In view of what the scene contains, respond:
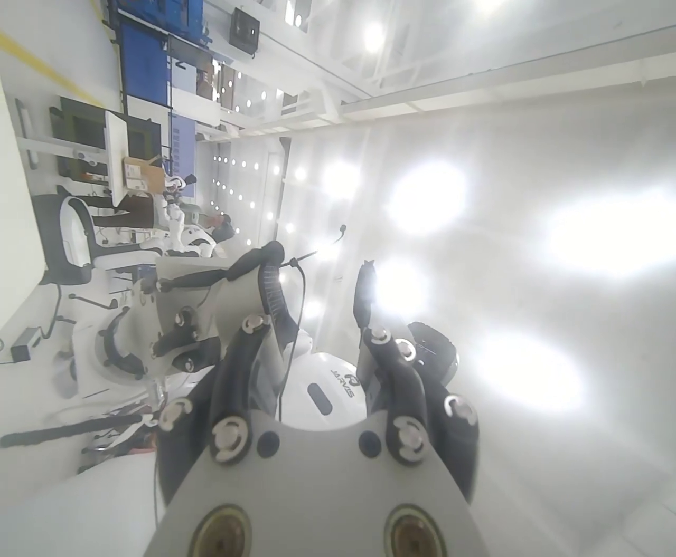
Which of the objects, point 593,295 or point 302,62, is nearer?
point 593,295

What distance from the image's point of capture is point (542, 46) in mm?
1546

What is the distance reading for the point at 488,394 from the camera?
2128 millimetres

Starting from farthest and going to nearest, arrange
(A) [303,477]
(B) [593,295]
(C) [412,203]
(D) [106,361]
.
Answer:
(C) [412,203] → (B) [593,295] → (D) [106,361] → (A) [303,477]

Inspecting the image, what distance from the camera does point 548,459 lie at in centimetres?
182.9

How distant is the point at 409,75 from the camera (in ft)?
8.688

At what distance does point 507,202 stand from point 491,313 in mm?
967

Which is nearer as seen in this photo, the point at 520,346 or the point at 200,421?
the point at 200,421

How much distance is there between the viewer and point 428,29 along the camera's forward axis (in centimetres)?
254.4

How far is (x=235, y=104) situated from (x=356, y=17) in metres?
3.973

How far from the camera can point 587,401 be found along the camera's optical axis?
1582 millimetres

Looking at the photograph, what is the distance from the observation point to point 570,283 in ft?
5.603

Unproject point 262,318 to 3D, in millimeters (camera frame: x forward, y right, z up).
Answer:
(101, -27, -18)

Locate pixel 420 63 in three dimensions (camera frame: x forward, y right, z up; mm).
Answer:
(2563, 1033, 2324)

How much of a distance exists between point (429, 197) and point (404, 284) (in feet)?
3.241

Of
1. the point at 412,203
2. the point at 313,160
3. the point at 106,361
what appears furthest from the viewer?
the point at 313,160

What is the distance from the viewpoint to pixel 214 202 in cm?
691.3

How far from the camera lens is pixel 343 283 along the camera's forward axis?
151.66 inches

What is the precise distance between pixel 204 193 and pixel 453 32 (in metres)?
6.430

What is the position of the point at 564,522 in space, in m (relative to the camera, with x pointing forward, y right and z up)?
(1.743, 1.776, -1.824)

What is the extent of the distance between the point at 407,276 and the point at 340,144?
8.282 feet

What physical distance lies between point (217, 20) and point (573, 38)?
3.438 metres
